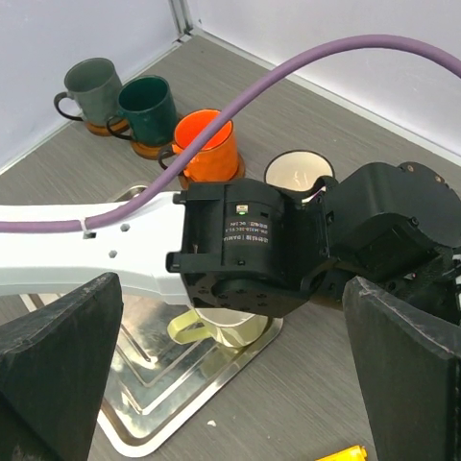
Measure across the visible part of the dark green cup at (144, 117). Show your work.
Real size ≈ 11.2 cm
Opposite edges: (137, 141), (158, 76)
Size in pixels = √((158 − 137)² + (141 − 76)²) = 68 px
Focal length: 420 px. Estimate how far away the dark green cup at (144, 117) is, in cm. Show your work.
Depth = focal length × real size ÷ size in pixels = 420 × 11.2 ÷ 68 = 69.2 cm
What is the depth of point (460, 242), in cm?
22.6
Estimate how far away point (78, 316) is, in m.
0.11
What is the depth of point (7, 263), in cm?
25.6
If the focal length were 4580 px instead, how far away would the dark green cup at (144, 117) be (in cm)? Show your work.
Depth = focal length × real size ÷ size in pixels = 4580 × 11.2 ÷ 68 = 754.4 cm
